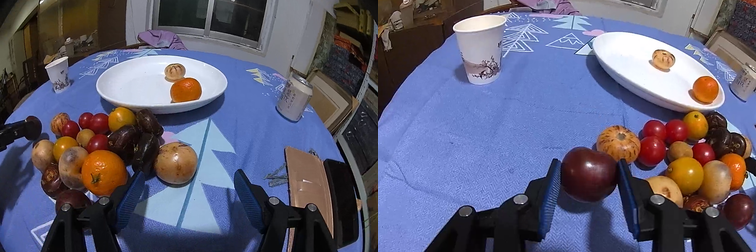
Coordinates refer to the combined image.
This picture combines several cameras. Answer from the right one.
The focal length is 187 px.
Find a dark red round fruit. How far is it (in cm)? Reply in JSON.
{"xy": [588, 175], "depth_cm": 10.4}
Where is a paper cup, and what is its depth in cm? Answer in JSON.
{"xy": [480, 48], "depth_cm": 18.6}
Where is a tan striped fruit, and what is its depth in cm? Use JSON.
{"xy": [663, 59], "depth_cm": 31.6}
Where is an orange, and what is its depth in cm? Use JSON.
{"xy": [705, 89], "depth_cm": 25.4}
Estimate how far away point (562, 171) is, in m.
0.111
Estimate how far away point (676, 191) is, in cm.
12.4
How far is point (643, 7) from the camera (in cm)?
121.8
